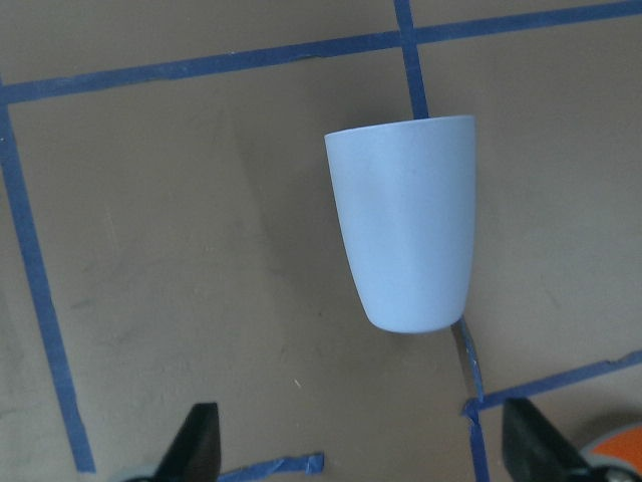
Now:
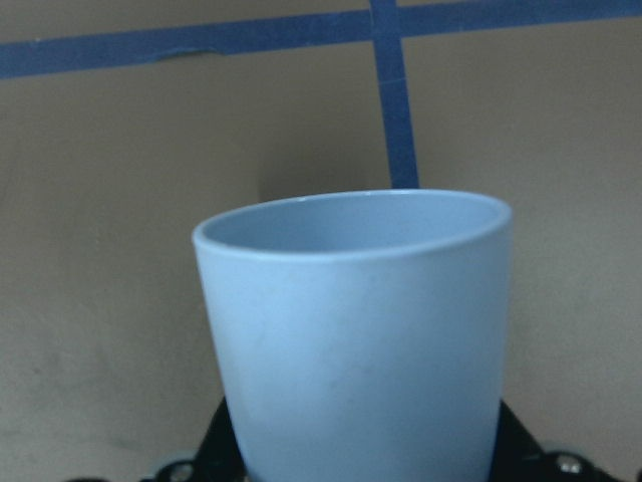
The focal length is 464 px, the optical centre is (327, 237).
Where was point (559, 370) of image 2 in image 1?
[518, 234]
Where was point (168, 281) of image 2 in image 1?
[297, 180]
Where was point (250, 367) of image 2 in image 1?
[361, 192]
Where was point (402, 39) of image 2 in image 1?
[417, 45]
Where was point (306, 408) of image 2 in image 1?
[389, 205]
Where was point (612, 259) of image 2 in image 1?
[545, 167]
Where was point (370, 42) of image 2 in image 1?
[400, 47]
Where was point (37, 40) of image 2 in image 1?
[231, 53]
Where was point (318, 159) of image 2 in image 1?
[375, 111]
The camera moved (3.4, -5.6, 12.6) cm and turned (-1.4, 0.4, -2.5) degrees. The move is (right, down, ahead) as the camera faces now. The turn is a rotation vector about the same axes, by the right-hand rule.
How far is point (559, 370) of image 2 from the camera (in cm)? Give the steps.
Match in image 1: (518, 234)
Lens distortion: small
Without the rotation = (518, 234) rotated by (1.4, -0.4, 2.5) degrees = (514, 231)
Shift in y = 231 - 370 = -139 px
Pixels from centre = 231 - 237 = -6 px
Depth = (focal length * move down - pixels from centre * move ahead) / shift = (464 * (-5.6) - (-6) * 12.6) / (-139) = (-2598.4 - (-75.6)) / (-139) = -2522.8 / (-139) = 18.1 cm
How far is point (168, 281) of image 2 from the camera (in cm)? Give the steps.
Match in image 1: (297, 180)
Lens distortion: small
Without the rotation = (297, 180) rotated by (1.4, -0.4, 2.5) degrees = (296, 167)
Shift in x = 296 - 168 = 128 px
Pixels from centre = 296 - 327 = -31 px
Depth = (focal length * move right - pixels from centre * move ahead) / shift = (464 * 3.4 - (-31) * 12.6) / 128 = (1577.6 - (-390.6)) / 128 = 1968.2 / 128 = 15.4 cm
